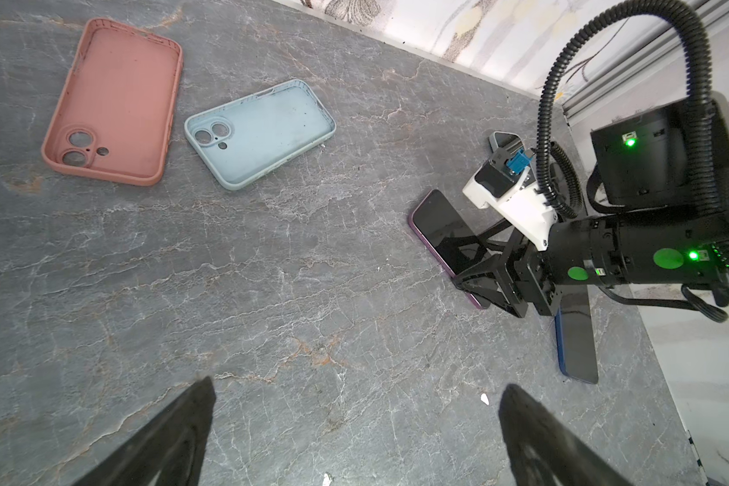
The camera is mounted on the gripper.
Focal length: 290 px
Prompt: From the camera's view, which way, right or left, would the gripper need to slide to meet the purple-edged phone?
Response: right

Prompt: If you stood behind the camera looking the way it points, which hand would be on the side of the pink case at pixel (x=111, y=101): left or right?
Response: left

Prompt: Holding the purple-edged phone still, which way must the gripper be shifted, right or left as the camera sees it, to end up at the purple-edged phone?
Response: right

